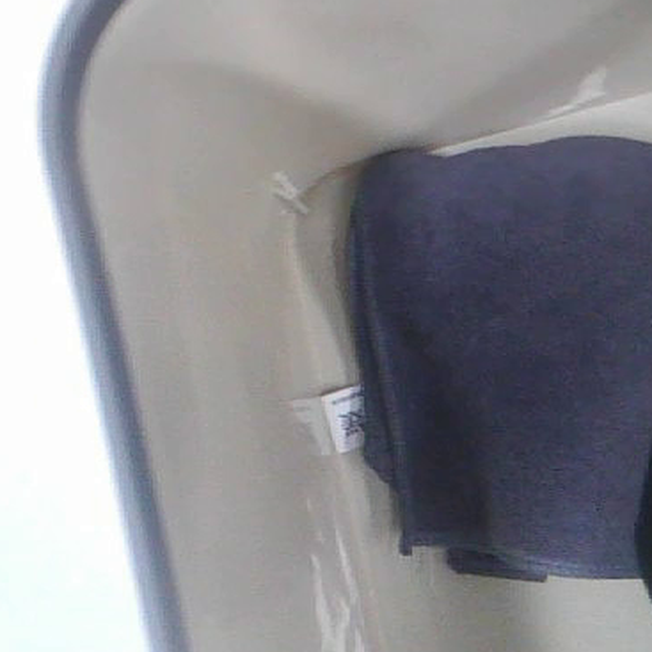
How far forward along the approach axis does the folded dark blue-grey towel located at (560, 343) sit relative to the gripper's fingertips? Reply in plain English. 0.199m in the pointing direction.
Which side would I find the folded dark blue-grey towel located at (560, 343) on relative to my fingers, left or right? Reply in plain English. Right for the folded dark blue-grey towel located at (560, 343).
